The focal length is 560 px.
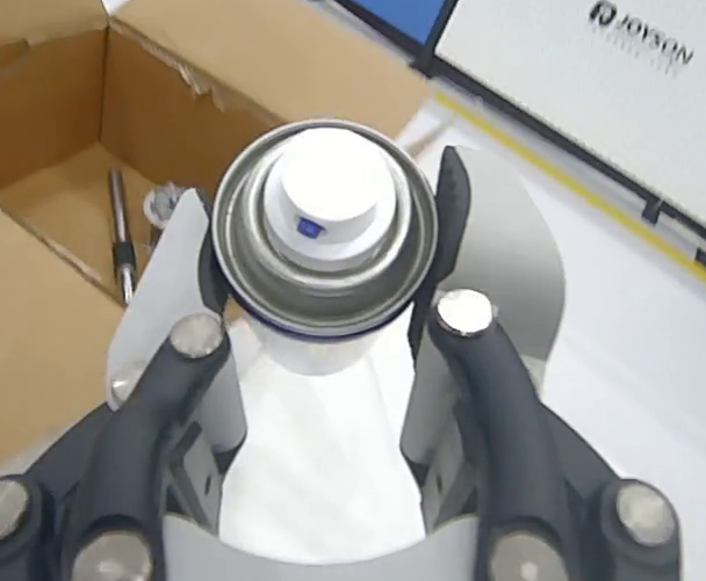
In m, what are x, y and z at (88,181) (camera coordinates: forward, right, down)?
(0.560, -0.274, -0.103)

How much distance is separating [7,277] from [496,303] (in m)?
0.285

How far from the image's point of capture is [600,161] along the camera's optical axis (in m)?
2.202

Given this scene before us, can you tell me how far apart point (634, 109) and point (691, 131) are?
0.211 meters

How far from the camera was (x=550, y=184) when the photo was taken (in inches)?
83.42

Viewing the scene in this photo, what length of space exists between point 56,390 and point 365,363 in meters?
0.309

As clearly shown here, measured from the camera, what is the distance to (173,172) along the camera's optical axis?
22.09 inches

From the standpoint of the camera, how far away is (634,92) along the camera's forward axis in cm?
201.2

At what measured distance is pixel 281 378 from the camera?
50.2 centimetres

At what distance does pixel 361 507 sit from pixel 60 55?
456 millimetres

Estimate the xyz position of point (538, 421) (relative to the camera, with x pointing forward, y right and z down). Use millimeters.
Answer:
(77, 23, 17)

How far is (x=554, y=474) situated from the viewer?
72 millimetres

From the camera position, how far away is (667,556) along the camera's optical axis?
0.231 ft

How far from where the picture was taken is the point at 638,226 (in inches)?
84.58

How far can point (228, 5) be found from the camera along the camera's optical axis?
19.53 inches

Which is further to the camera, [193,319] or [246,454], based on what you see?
[246,454]

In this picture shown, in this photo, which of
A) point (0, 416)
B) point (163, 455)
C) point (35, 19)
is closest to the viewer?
point (163, 455)

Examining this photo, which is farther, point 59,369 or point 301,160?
point 59,369

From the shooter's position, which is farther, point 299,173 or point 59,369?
point 59,369

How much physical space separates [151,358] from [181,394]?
11 millimetres

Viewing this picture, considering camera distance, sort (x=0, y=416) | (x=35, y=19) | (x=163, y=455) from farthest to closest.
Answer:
(x=35, y=19) > (x=0, y=416) > (x=163, y=455)

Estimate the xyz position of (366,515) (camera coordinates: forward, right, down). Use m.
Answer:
(0.457, 0.007, 0.166)

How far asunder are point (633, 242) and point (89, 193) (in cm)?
197.8
